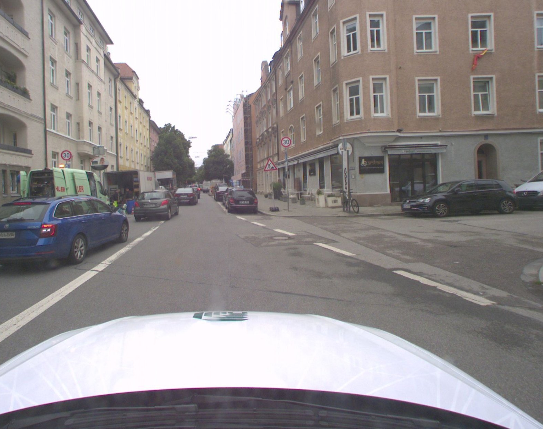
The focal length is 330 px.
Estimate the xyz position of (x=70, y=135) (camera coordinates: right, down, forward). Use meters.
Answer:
(-17.29, -6.70, 25.73)

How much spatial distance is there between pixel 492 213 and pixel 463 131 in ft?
20.8

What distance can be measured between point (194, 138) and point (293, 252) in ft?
156

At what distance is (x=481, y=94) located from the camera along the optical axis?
19922 mm

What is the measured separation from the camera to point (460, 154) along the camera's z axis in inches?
777

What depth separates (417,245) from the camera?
8.57 m

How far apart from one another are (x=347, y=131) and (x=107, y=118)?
96.3ft

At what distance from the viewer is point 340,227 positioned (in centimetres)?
1204

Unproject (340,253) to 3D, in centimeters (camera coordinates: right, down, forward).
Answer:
(143, 81, 781)

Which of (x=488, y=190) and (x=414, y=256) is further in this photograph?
(x=488, y=190)

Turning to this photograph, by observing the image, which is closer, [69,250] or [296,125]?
[69,250]

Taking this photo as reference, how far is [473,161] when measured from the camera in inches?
783

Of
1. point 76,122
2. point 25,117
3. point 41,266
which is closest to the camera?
point 41,266

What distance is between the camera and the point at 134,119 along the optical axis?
49906mm

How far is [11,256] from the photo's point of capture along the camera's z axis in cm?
525

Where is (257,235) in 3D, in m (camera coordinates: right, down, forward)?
(-0.49, 0.59, 10.20)

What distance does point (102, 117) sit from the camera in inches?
1258

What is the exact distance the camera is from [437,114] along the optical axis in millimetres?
19462

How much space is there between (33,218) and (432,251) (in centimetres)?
815

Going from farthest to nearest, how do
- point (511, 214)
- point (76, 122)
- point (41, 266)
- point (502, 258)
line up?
point (76, 122)
point (511, 214)
point (502, 258)
point (41, 266)

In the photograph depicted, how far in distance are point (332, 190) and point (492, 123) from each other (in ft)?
29.5

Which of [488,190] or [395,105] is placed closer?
[488,190]

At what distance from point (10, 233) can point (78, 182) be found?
8649mm
